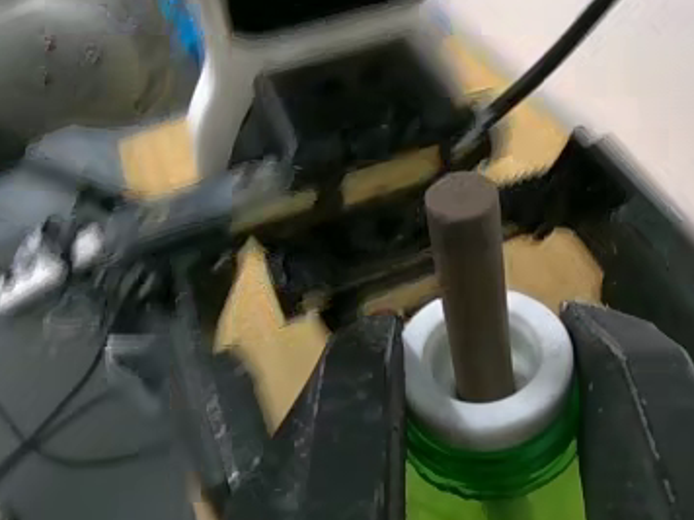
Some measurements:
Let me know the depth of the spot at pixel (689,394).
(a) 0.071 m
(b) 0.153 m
a
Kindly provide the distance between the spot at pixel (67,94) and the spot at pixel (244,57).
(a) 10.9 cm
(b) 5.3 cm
a
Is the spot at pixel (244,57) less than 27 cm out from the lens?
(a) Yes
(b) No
a
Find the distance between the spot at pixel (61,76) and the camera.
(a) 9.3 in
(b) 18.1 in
a
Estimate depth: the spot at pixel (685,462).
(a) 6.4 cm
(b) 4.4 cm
a
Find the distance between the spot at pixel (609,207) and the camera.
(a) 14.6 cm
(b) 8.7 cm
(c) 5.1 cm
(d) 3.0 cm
a
